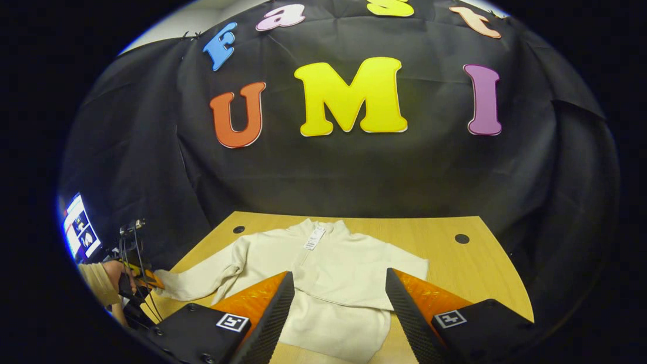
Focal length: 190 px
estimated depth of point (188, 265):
50 centimetres
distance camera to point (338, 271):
46 centimetres
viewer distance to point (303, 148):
72 centimetres
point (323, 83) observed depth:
60 centimetres
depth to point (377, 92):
56 centimetres
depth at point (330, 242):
59 centimetres
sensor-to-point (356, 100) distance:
59 centimetres
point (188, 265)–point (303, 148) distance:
68 centimetres
